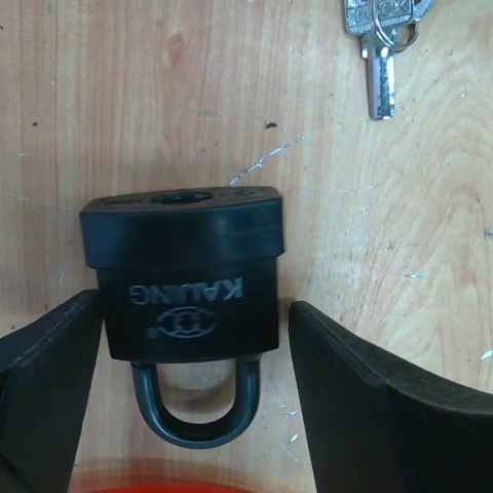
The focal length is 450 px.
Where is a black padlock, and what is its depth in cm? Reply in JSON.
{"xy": [184, 247], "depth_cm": 11.9}
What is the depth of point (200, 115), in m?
0.137
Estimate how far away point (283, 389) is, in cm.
16.1
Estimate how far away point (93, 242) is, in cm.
12.3
